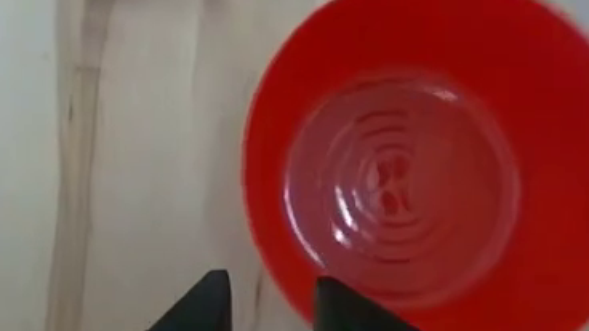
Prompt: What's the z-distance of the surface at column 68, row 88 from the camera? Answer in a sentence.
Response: The surface at column 68, row 88 is at a depth of 18.5 centimetres.

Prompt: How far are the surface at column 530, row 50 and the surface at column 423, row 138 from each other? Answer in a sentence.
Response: A string stretched from the surface at column 530, row 50 to the surface at column 423, row 138 would measure 4.4 centimetres.

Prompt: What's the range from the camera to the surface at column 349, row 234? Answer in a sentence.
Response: The surface at column 349, row 234 appears at a camera distance of 19.1 centimetres.

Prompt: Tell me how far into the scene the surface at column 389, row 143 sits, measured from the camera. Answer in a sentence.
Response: Measured from the camera, the surface at column 389, row 143 is 19.8 centimetres away.

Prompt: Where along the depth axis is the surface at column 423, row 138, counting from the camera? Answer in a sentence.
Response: The depth of the surface at column 423, row 138 is 20.0 centimetres.

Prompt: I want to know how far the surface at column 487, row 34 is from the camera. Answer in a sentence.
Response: The distance from the camera to the surface at column 487, row 34 comes out to 17.8 centimetres.

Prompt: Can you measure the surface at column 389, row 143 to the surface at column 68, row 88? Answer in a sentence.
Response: The 3D distance between the surface at column 389, row 143 and the surface at column 68, row 88 comes to 12.0 centimetres.

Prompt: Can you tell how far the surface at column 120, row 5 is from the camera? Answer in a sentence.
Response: The picture puts the surface at column 120, row 5 at a depth of 19.3 centimetres.

